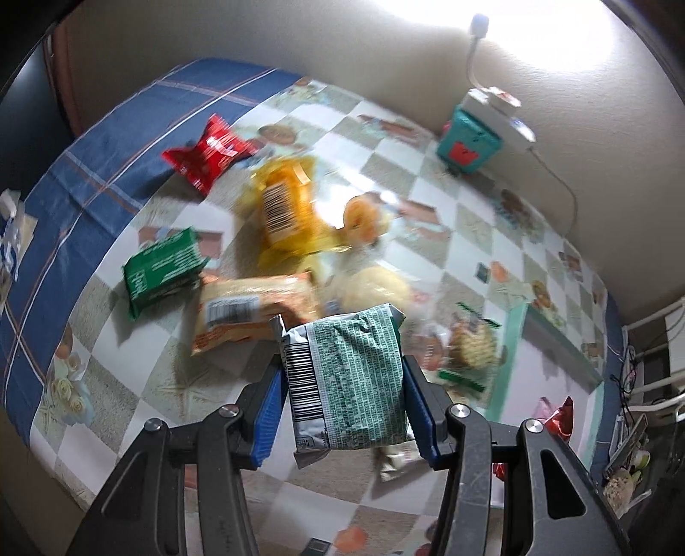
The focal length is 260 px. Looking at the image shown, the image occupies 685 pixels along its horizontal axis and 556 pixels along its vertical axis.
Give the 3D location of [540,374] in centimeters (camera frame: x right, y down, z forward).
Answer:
(25.6, 10.4, 25.5)

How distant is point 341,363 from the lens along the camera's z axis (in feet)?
0.34

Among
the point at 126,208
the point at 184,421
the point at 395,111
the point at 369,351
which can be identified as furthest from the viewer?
the point at 395,111

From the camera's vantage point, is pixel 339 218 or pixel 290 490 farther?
pixel 339 218

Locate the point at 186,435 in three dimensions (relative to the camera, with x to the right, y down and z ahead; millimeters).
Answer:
(-50, 45, 65)

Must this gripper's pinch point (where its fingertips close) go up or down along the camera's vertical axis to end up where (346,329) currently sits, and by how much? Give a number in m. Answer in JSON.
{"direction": "up", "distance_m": 0.020}

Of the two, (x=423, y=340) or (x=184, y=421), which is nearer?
(x=184, y=421)

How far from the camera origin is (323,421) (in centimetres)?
9.6

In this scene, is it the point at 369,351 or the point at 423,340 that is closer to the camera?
the point at 369,351

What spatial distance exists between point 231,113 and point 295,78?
160 millimetres

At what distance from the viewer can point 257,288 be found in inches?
6.60

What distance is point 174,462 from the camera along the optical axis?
5.7 cm

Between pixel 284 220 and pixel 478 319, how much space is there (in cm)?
19.9

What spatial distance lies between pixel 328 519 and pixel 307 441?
0.451 feet

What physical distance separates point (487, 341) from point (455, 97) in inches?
14.39

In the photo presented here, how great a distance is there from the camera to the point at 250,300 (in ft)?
0.54

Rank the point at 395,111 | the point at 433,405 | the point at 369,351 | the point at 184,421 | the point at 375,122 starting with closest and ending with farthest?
the point at 433,405 < the point at 369,351 < the point at 184,421 < the point at 375,122 < the point at 395,111

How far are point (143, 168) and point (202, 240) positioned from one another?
14.4 cm

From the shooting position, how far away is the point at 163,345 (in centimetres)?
17.1

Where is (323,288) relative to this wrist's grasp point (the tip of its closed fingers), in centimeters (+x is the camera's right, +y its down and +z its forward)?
(-1.5, -3.9, 9.3)

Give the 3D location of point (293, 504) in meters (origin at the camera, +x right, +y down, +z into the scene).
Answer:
(-0.037, 0.164, 0.153)

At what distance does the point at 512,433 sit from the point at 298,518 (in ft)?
0.59

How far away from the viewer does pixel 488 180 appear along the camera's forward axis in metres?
0.36

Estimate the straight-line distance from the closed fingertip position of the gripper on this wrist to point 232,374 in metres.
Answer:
0.10

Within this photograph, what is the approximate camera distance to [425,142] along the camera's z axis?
352 mm

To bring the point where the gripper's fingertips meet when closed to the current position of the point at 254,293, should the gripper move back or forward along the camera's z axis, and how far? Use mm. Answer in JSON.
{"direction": "forward", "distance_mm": 35}

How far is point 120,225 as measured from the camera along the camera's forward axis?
18.8 centimetres
